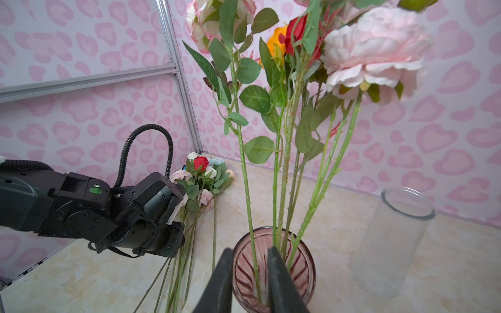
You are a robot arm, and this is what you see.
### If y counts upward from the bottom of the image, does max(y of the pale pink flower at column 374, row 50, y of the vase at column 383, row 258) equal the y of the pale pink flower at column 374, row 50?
yes

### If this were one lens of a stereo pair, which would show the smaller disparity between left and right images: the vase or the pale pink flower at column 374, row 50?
the vase

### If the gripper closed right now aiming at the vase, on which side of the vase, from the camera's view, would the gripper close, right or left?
left

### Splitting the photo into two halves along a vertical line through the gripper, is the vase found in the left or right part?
right

